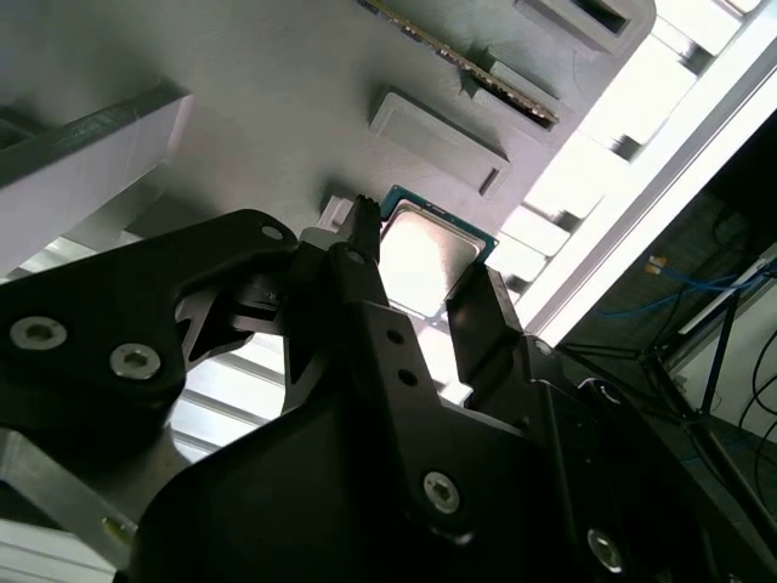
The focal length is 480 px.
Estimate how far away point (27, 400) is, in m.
0.062
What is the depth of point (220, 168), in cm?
20.9
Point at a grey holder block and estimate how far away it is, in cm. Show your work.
Position in the image: (401, 122)
Opposite edges: (379, 109), (503, 181)
Size in pixels = sqrt((503 - 379)^2 + (181 - 109)^2) = 143 px
Physical size ≈ 5.7 cm
Depth = focal length * physical size / size in pixels = 480 * 5.7 / 143 = 19.1 cm
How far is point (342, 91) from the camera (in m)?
0.191
